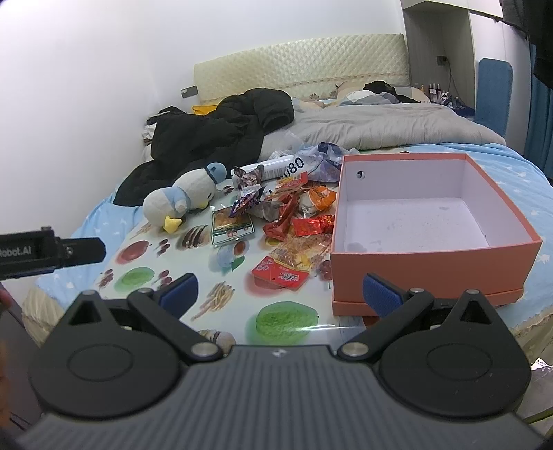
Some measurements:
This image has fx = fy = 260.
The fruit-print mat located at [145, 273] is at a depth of 51 centimeters.
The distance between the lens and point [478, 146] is 71 centimeters.
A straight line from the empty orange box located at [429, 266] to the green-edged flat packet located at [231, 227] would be 45 centimeters long.
